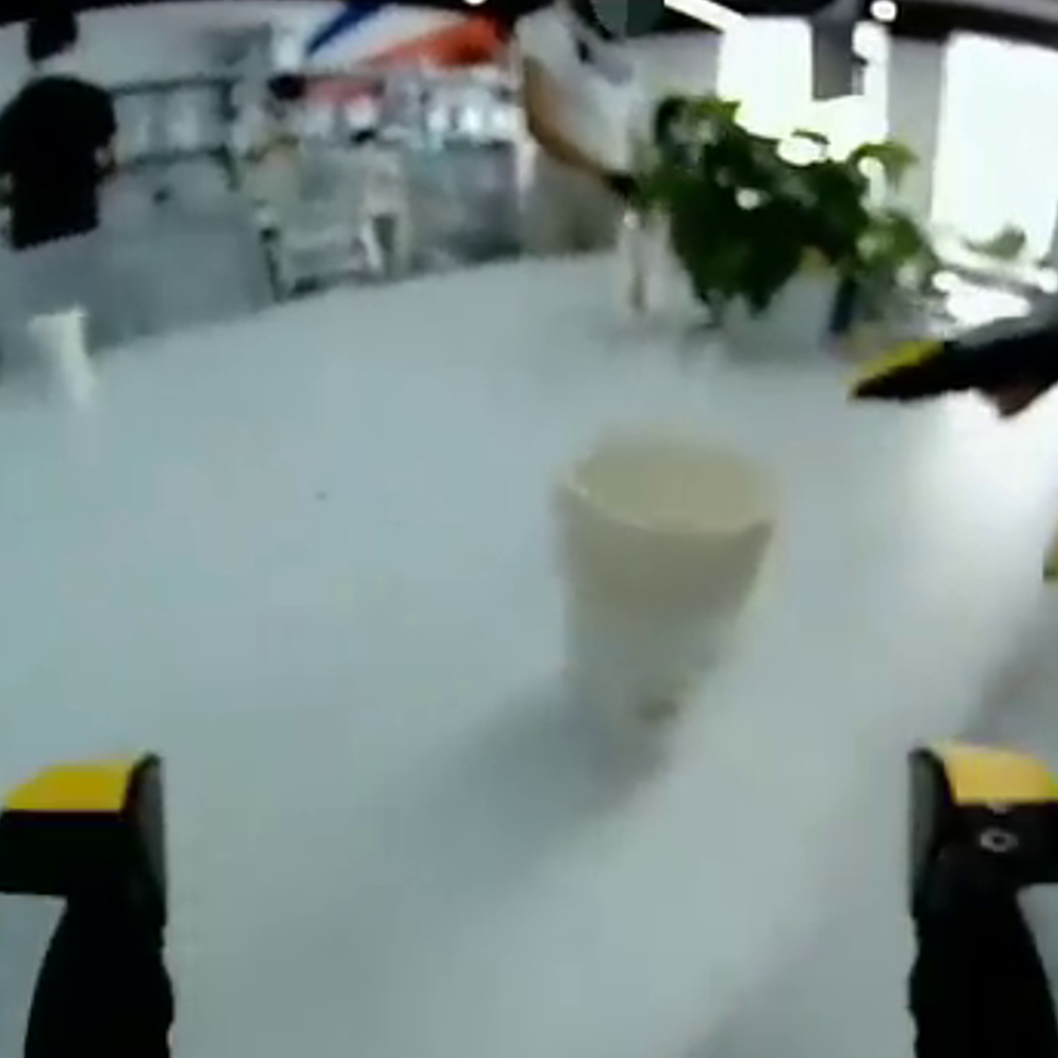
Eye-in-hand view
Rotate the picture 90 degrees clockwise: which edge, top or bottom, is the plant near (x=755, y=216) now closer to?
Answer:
bottom
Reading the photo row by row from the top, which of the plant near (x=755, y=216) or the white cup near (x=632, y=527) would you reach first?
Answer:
the plant
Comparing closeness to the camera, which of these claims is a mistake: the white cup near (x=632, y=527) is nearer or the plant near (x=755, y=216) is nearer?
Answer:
the plant is nearer
